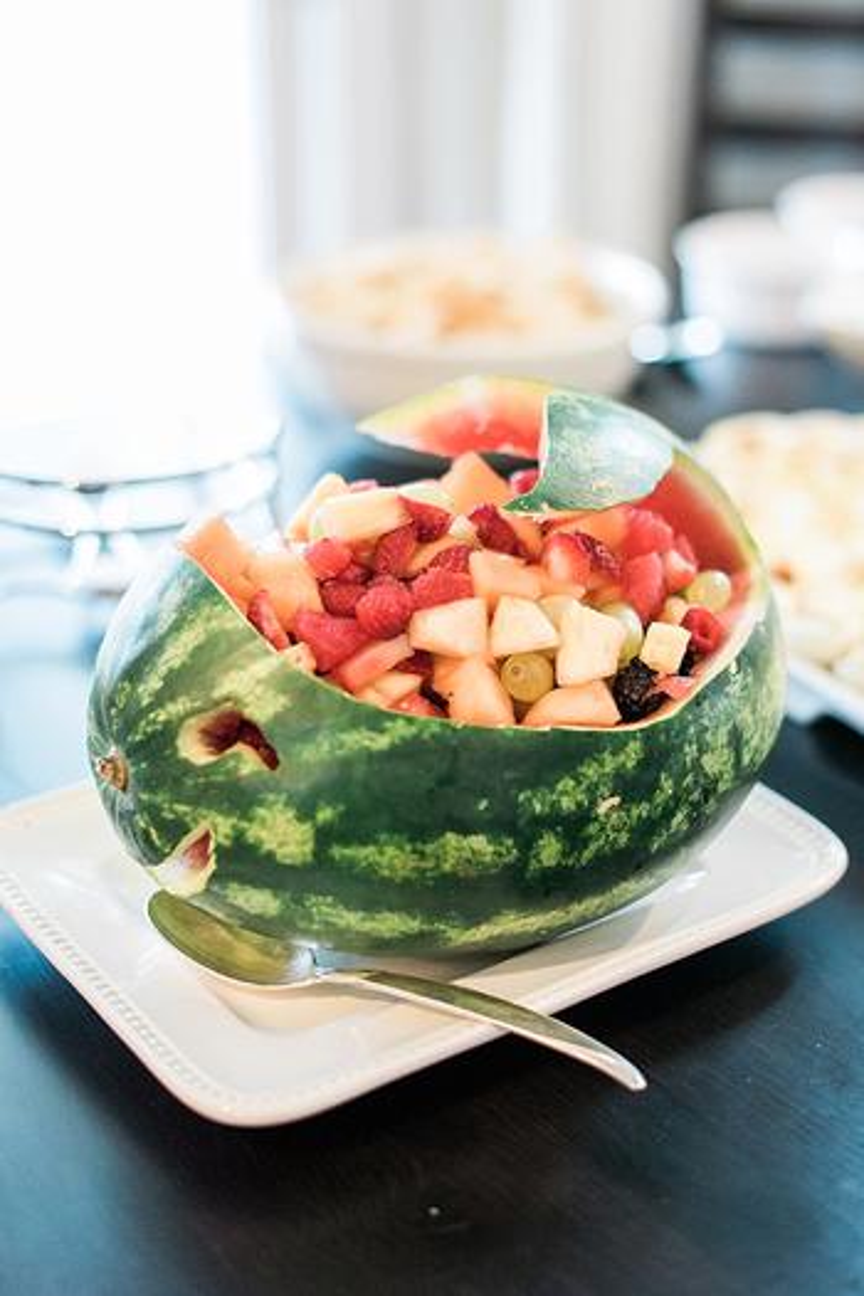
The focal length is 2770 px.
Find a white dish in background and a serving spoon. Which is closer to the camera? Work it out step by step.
White dish in background: at (433, 364), depth ≈ 199.4 cm
Serving spoon: at (401, 986), depth ≈ 125.0 cm
Compare the depths: 125.0 < 199.4
Closer: serving spoon
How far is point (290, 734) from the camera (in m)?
1.208
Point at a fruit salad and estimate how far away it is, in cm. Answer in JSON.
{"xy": [480, 601], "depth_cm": 125.1}
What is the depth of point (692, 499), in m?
1.405
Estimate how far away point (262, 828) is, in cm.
121.7
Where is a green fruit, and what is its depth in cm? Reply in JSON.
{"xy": [411, 783], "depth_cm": 120.5}
